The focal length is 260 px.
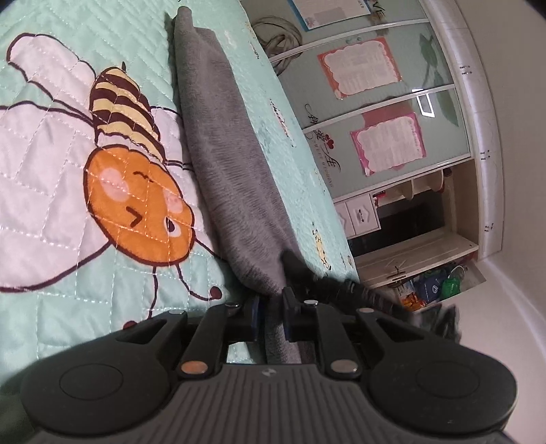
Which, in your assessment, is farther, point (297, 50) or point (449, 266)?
point (449, 266)

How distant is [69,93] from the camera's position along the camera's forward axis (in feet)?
0.22

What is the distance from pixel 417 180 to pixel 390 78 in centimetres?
114.7

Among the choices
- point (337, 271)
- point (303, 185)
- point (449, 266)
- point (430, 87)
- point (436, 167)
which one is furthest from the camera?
point (449, 266)

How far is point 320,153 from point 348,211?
0.59 meters

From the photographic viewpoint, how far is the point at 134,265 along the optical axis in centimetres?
8.7

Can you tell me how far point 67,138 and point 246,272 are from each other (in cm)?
12.0

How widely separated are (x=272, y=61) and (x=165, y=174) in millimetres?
2094

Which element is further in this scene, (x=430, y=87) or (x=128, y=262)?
(x=430, y=87)

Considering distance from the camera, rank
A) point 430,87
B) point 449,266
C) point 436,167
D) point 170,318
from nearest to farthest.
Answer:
point 170,318
point 430,87
point 436,167
point 449,266

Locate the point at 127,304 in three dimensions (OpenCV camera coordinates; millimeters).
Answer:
(-50, 26, 77)

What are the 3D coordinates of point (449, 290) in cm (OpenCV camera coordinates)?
(195.9, 62.8, 218.1)

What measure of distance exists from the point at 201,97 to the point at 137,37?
0.227 ft

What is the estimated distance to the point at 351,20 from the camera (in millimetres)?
1442

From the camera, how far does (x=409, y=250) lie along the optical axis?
9.161ft

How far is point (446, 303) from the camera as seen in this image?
2105 millimetres

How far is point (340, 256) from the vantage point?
82.6 centimetres

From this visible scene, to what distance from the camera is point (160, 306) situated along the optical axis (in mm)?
93

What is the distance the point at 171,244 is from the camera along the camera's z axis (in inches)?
4.41

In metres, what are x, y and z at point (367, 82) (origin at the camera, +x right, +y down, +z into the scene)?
(0.813, -1.223, 1.705)

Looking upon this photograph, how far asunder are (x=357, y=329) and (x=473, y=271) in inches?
125.02

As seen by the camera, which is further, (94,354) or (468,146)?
(468,146)

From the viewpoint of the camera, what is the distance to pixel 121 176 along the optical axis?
92 mm
